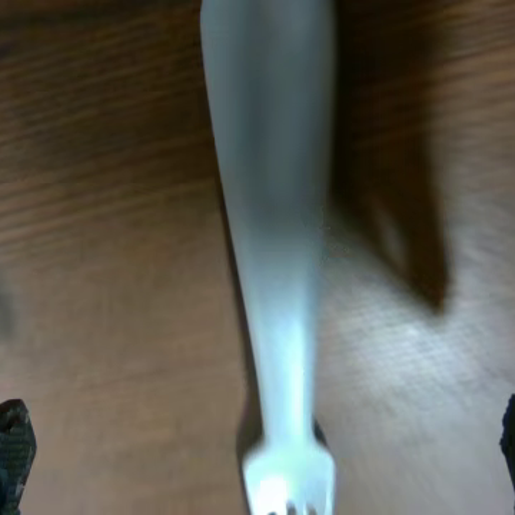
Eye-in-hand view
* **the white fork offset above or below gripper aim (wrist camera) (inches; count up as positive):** 3
